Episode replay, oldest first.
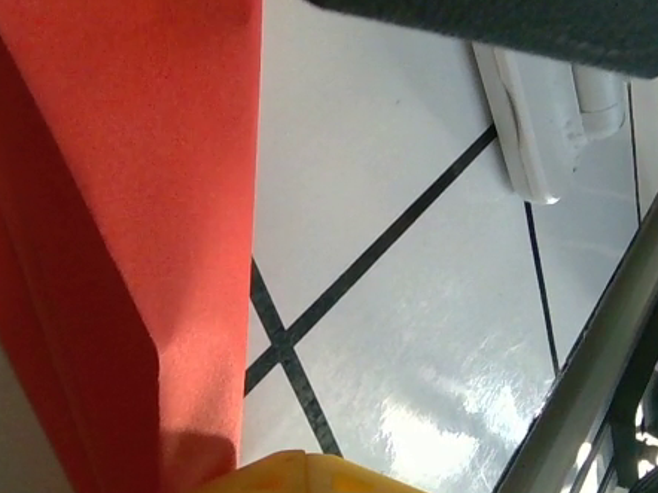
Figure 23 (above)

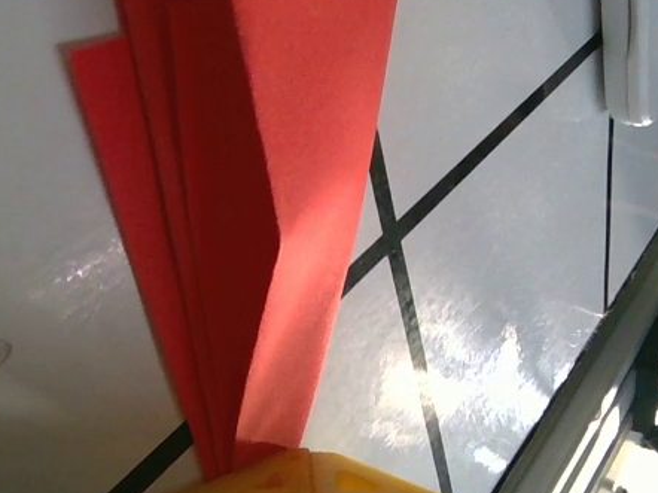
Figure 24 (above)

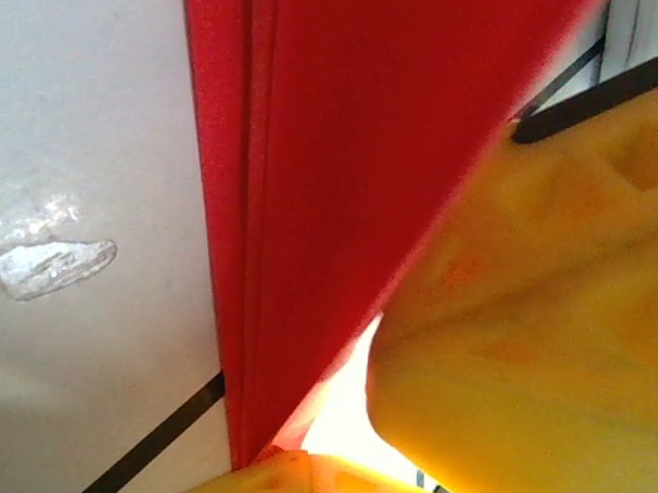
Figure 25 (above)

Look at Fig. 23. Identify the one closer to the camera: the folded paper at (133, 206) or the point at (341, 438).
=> the folded paper at (133, 206)
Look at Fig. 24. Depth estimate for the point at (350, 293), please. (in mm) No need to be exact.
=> ~95 mm
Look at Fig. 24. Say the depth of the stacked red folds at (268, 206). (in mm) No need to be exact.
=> ~68 mm
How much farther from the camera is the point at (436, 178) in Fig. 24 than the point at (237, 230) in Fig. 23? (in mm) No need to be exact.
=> 21 mm
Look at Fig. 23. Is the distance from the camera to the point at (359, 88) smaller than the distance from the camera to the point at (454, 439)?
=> yes
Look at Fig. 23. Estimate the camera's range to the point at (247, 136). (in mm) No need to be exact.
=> ~87 mm
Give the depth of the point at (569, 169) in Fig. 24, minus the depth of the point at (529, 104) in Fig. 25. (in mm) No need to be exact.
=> 24 mm
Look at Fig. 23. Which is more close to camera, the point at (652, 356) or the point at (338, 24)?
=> the point at (338, 24)
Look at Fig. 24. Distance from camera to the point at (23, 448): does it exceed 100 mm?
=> no
